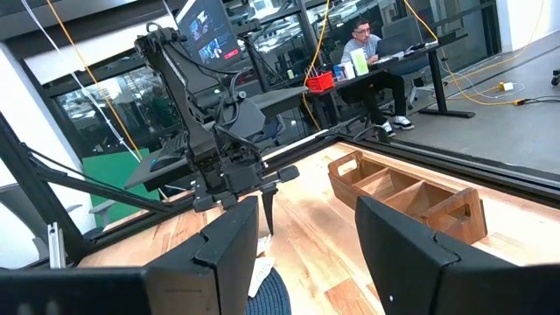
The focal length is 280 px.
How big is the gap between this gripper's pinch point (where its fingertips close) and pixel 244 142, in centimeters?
31.5

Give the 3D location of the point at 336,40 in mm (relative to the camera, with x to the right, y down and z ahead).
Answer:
(669, -1539, 3706)

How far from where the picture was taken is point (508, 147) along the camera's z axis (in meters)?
2.15

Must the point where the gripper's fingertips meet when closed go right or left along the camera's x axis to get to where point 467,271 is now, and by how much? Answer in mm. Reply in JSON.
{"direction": "right", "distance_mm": 23}

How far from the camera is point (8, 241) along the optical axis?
266.3 centimetres

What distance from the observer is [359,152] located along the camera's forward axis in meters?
0.53

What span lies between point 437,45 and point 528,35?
2.89 m

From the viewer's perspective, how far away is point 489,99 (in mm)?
3169

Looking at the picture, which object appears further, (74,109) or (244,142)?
(74,109)

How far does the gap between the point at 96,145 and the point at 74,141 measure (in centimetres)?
25.9

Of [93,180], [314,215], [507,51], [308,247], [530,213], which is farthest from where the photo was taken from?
[507,51]

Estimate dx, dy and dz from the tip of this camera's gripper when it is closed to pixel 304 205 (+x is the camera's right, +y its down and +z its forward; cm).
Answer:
(2.5, 7.1, 42.9)

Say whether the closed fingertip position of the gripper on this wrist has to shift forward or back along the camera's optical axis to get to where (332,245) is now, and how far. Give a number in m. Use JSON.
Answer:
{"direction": "forward", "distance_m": 0.286}

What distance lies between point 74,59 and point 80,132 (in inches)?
35.28

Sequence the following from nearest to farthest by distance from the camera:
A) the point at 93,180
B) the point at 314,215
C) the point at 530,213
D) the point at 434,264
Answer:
the point at 434,264, the point at 530,213, the point at 314,215, the point at 93,180

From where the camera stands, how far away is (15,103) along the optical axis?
2.94m

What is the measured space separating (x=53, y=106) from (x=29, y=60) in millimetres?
572

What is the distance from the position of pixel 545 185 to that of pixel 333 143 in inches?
21.38

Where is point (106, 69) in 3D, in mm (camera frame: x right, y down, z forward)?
(-2232, -1101, 3494)

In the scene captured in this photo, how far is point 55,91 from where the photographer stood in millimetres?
3434

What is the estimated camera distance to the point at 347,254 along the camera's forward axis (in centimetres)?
36.7

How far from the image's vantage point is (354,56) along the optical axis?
2.59m

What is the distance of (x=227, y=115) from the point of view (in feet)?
1.36

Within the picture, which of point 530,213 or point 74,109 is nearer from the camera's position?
point 530,213

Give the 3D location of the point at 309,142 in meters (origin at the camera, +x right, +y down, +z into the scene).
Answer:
(0.073, -0.048, 0.865)

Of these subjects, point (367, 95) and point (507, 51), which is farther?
point (507, 51)

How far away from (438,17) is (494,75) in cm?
131.3
